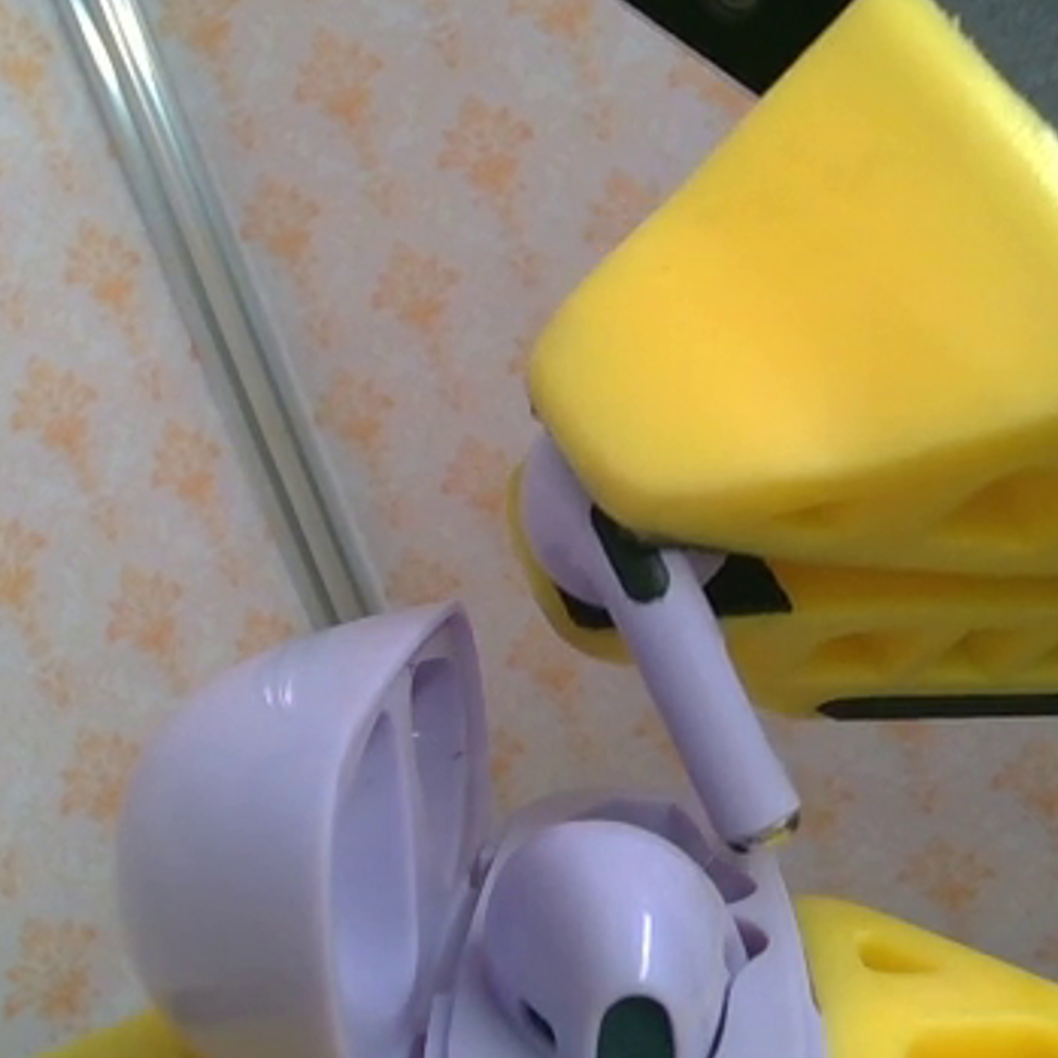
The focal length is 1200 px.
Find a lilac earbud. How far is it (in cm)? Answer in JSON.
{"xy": [610, 944], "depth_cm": 5.6}
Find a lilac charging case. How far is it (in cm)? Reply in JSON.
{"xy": [307, 850], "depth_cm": 5.7}
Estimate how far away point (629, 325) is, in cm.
7.7
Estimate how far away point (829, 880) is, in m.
0.759
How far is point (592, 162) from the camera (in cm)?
64.0
